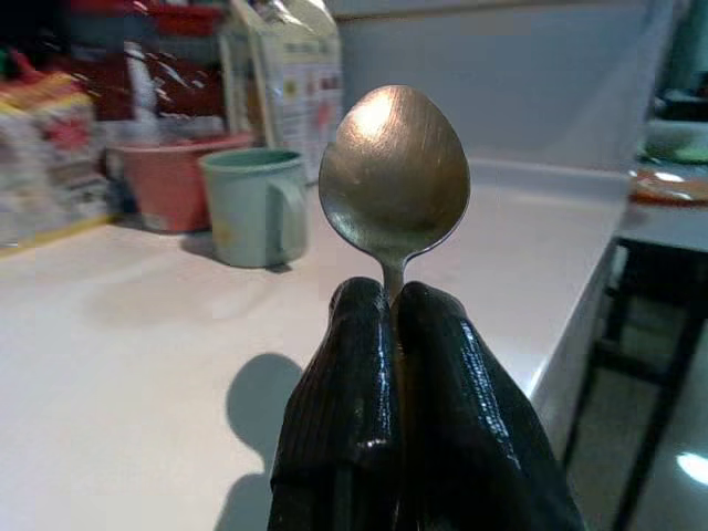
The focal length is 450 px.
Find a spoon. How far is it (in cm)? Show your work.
Pixel: (393, 178)
Endpoints: (343, 237), (446, 118)
Size in pixels = √((446 − 343)² + (237 − 118)²) = 157 px
Actual size ≈ 4.5 cm
Distance = focal length × actual size / size in pixels = 450 × 4.5 / 157 = 12.9 cm
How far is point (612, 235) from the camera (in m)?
0.427
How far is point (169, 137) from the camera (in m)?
0.499
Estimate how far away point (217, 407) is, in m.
0.213
